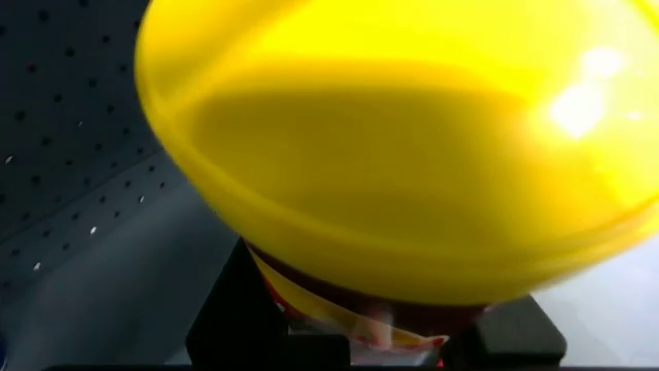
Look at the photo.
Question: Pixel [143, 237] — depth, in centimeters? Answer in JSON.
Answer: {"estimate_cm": 34.3}

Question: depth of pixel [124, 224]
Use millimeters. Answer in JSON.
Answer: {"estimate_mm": 354}

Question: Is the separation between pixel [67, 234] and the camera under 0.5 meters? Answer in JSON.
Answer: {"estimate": true}

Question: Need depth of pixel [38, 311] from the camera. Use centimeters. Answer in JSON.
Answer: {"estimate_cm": 30.0}

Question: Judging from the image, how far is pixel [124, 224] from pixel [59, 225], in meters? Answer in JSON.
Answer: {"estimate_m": 0.054}

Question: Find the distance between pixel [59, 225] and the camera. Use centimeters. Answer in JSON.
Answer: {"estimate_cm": 31.7}

